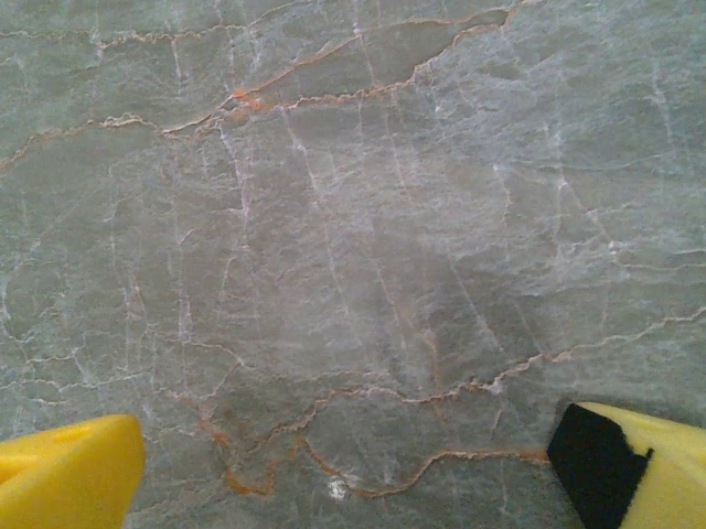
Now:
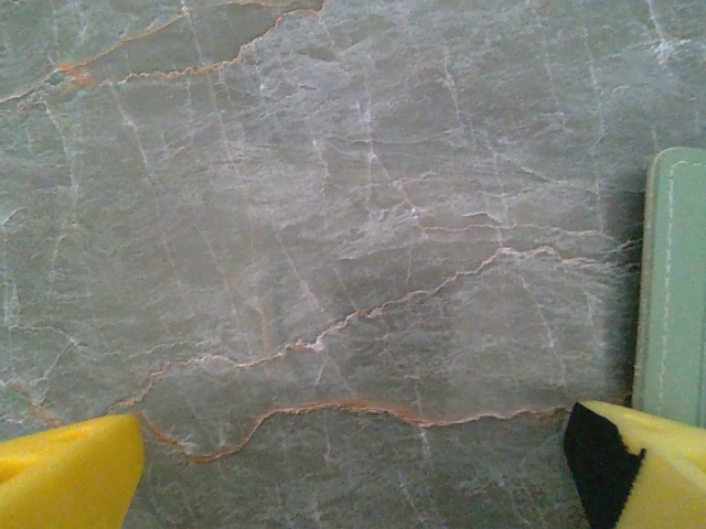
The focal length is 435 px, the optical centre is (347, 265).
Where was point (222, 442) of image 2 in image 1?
[387, 479]
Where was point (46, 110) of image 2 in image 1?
[221, 135]
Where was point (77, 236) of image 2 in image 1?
[246, 258]
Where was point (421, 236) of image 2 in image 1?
[621, 274]
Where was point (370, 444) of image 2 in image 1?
[553, 503]
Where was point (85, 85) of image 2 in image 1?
[257, 110]
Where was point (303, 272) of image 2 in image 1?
[481, 307]
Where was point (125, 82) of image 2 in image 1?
[296, 106]
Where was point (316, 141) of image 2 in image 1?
[496, 166]
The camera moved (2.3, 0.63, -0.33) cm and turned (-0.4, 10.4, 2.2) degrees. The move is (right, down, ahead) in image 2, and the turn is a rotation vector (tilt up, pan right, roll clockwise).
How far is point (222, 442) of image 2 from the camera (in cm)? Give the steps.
Same point in image 1: (387, 479)
Lens distortion: small
With the camera's turn undone = (387, 479) rotated by (0.4, -10.4, -2.2) degrees = (316, 475)
Parallax in x = 316 - 222 = 94 px
Pixels from centre = 316 - 347 = -31 px
Depth = (focal length × move right - pixels from centre × move ahead) / parallax = (435 × 2.3 - (-31) × (-0.33)) / 94 = (1000.5 - 10.23) / 94 = 990.27 / 94 = 10.5 cm
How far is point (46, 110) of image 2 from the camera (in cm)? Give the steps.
Same point in image 1: (221, 135)
Lens distortion: small
With the camera's turn undone = (221, 135) rotated by (0.4, -10.4, -2.2) degrees = (124, 129)
Parallax in x = 124 - 46 = 78 px
Pixels from centre = 124 - 347 = -223 px
Depth = (focal length × move right - pixels from centre × move ahead) / parallax = (435 × 2.3 - (-223) × (-0.33)) / 78 = (1000.5 - 73.59) / 78 = 926.91 / 78 = 11.9 cm
